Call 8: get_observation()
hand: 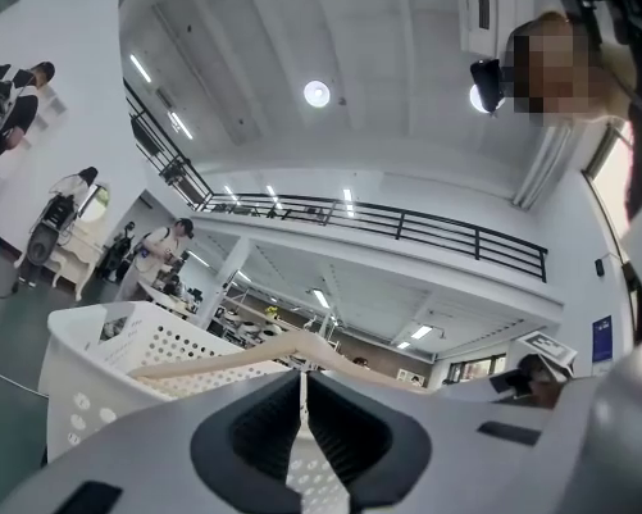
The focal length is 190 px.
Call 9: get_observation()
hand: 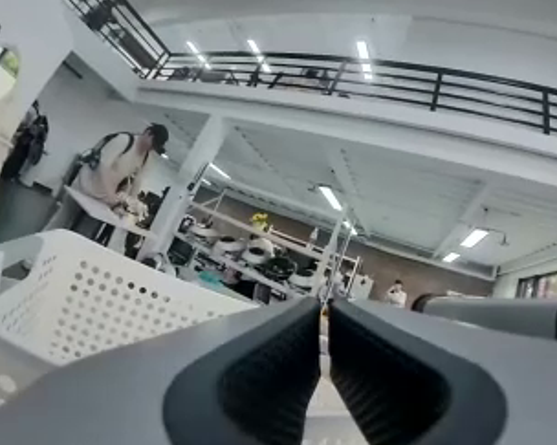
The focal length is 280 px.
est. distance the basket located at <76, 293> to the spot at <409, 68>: 3.64 m.
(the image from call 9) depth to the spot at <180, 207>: 3.44 m.
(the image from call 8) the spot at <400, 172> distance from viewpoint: 3.85 m.
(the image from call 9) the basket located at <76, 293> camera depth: 0.32 m.
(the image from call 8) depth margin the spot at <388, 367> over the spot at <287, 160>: 0.94 m.
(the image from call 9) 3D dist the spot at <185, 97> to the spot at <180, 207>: 1.80 m.
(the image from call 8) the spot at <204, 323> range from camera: 2.83 m.
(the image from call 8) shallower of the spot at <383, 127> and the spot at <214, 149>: The spot at <383, 127>.
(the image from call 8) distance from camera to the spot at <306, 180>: 4.47 m.
